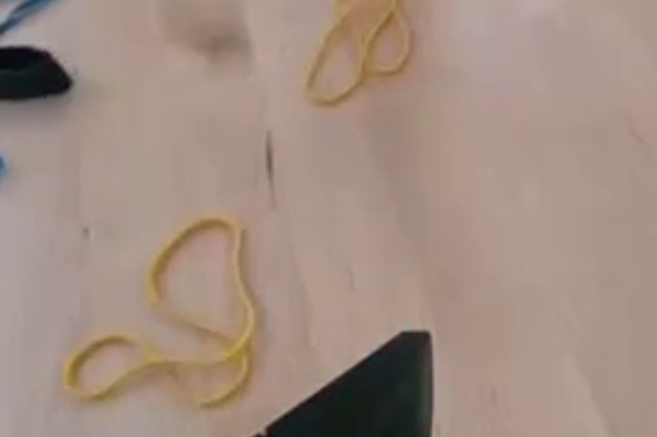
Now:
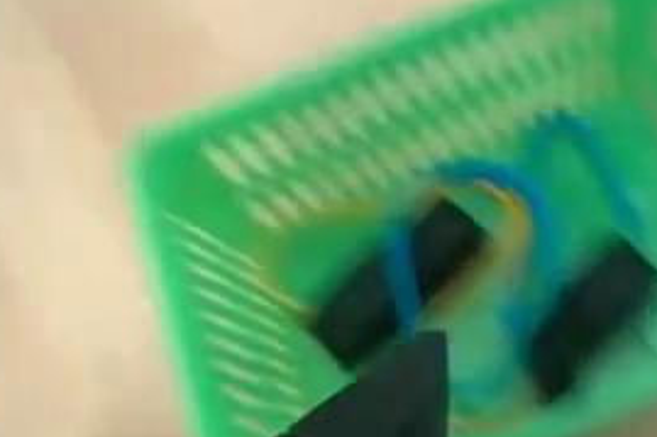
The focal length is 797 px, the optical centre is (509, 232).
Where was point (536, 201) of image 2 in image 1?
out of view
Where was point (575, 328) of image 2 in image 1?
out of view
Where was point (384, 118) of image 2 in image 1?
out of view
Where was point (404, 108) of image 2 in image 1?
out of view
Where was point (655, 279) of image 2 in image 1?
out of view
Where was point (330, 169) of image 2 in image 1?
out of view
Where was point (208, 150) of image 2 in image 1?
out of view
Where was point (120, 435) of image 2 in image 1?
out of view
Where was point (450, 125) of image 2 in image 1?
out of view
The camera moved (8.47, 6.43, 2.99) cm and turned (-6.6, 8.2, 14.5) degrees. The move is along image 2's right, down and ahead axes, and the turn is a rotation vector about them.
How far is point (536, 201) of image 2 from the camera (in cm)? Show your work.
In image 1: out of view, so can't triangulate
Depth ≈ 24.3 cm
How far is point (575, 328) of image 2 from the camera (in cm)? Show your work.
In image 1: out of view, so can't triangulate
Depth ≈ 21.4 cm
